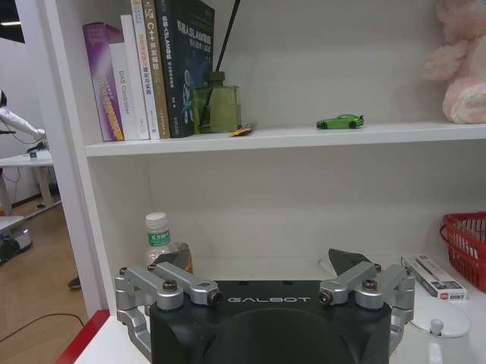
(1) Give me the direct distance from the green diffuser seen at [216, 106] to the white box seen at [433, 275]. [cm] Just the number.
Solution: 57.4
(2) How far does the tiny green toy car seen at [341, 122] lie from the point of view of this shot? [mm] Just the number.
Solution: 524
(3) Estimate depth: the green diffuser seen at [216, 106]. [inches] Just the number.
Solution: 22.9
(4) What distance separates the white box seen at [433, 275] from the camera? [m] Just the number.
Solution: 0.633
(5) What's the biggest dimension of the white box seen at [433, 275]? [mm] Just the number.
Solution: 142
